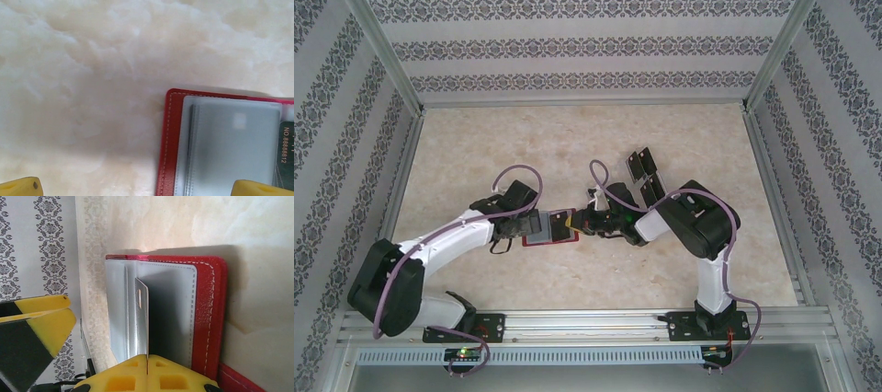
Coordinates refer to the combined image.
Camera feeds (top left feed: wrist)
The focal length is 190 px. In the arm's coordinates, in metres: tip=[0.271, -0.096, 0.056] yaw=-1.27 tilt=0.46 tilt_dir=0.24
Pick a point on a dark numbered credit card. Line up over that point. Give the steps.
Dark numbered credit card: pixel (287, 151)
Spot straight below the gripper: (134, 165)
Gap right in the image ~ 0.103 m
Gap up in the image ~ 0.013 m
Image right, in the arm's axes = (cos(yaw), sin(yaw)) = (cos(-1.27), sin(-1.27)) = (0.296, -0.955)
Image up, in the arm's axes = (-sin(yaw), cos(yaw)) = (0.955, 0.296)
Move = gap right * image right + gap up * image up = 0.103 * (0.296, -0.955) + 0.013 * (0.955, 0.296) = (0.043, -0.095) m
Target = tip + move = (0.271, -0.096) + (0.043, -0.095) = (0.314, -0.191) m
Distance to move = sqrt(0.043**2 + (-0.095)**2) = 0.104 m
Lined up before the move (within 0.02 m)? 0.104 >= 0.02, so no
